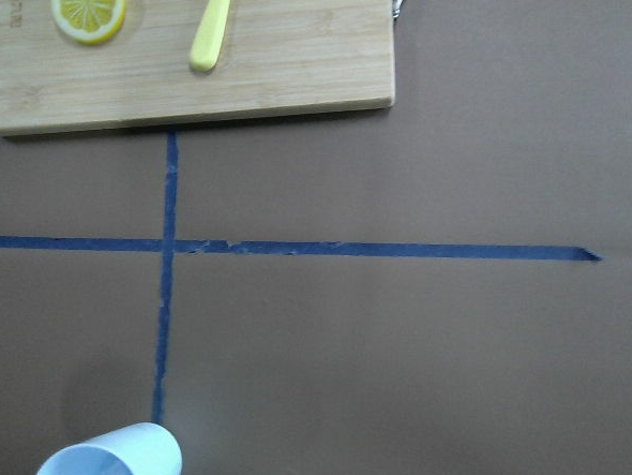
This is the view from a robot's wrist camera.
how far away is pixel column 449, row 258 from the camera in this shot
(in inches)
About 14.4 inches.
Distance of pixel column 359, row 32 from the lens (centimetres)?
About 37.0 centimetres.
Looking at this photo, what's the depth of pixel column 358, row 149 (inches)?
About 14.9 inches.
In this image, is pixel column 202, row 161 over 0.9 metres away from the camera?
No.
